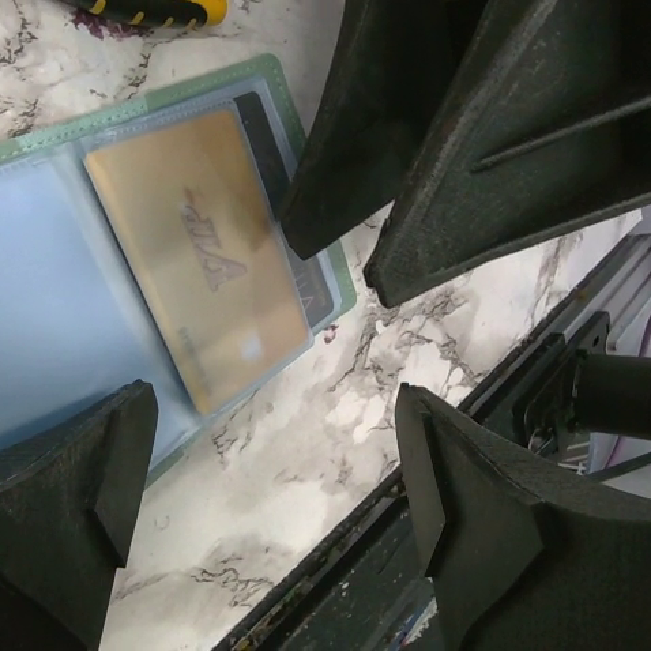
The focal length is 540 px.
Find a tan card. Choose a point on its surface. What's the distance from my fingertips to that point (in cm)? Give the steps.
Where the fingertips would meet: pixel (274, 398), depth ≈ 14.9 cm
Tan card: pixel (180, 194), depth ≈ 16.3 cm
Ahead = object depth - fingertip depth = 16.3 - 14.9 = 1.4 cm
Right of the fingertips ≈ -2.9 cm
Down from the fingertips ≈ -6.1 cm
Distance = √(ahead² + right² + down²) = √(1.4² + (-2.9)² + (-6.1)²) = 6.9 cm
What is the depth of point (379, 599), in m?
0.268
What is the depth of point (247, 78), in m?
0.184
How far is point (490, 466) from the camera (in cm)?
8.8
